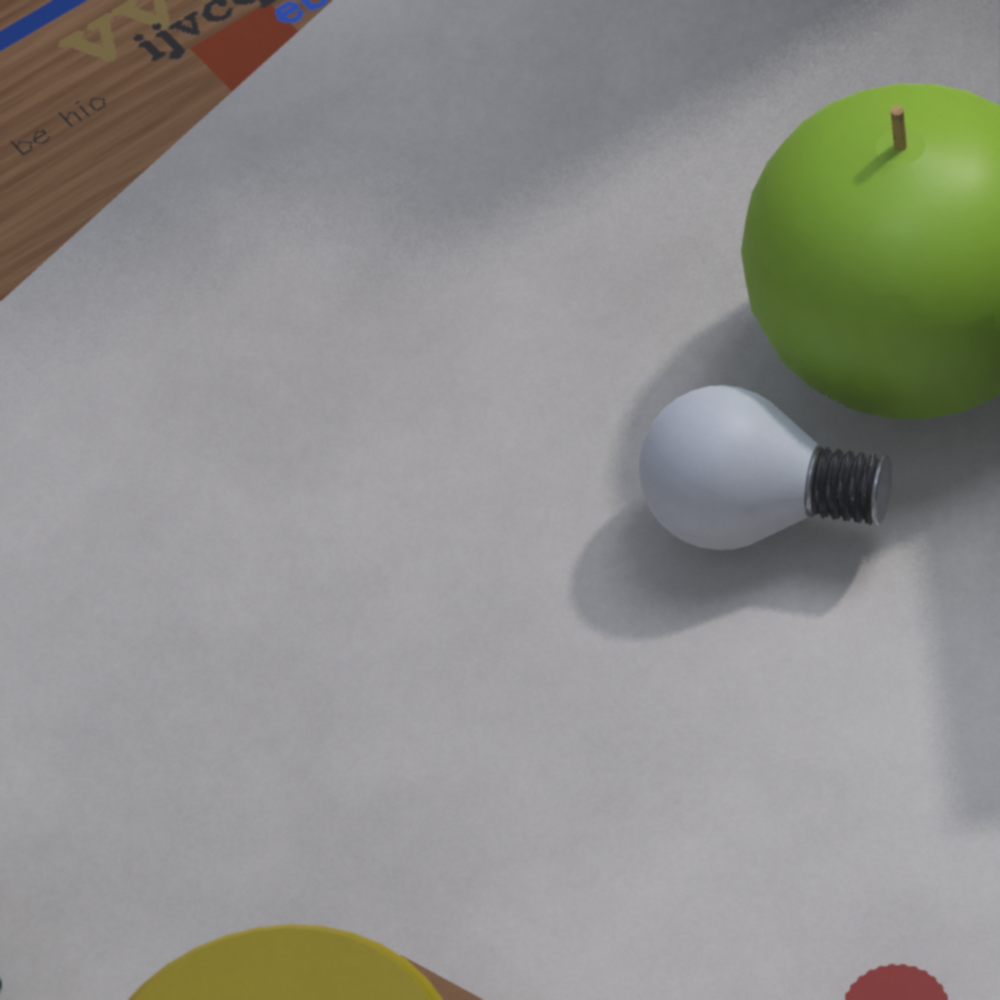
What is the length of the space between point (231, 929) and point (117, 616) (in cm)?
7.9

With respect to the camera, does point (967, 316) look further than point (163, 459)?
No

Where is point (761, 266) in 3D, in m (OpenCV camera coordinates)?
(0.050, -0.045, 0.850)

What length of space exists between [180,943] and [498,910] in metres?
0.06

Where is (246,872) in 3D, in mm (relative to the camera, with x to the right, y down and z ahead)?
(-48, 70, 832)

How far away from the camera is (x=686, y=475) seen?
841 mm

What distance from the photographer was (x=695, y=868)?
81.9 centimetres

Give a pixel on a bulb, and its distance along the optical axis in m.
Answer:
(749, 471), 0.840 m

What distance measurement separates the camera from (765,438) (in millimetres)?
843

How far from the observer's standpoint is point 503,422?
890mm

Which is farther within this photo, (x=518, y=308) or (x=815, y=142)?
(x=518, y=308)

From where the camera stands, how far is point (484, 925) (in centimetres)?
81.8

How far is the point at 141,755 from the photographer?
2.796 feet

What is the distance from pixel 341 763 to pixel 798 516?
0.326 feet

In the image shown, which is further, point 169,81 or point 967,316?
point 169,81

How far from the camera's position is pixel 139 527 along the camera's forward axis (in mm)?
887

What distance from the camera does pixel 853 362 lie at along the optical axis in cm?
84.3

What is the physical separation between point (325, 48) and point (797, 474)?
0.18 metres
